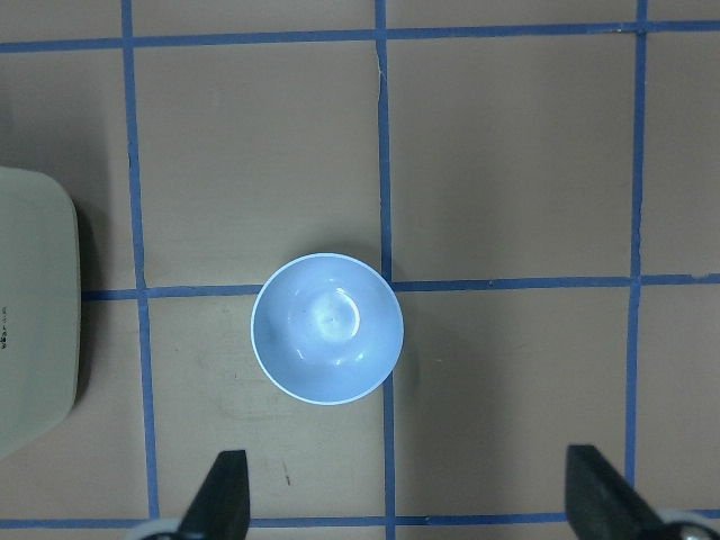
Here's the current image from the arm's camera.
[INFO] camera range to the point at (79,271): 50.0 cm
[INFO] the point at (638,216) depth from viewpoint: 49.8 cm
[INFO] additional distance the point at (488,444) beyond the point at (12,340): 11.9 cm
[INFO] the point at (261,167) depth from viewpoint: 49.9 cm
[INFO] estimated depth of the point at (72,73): 48.8 cm
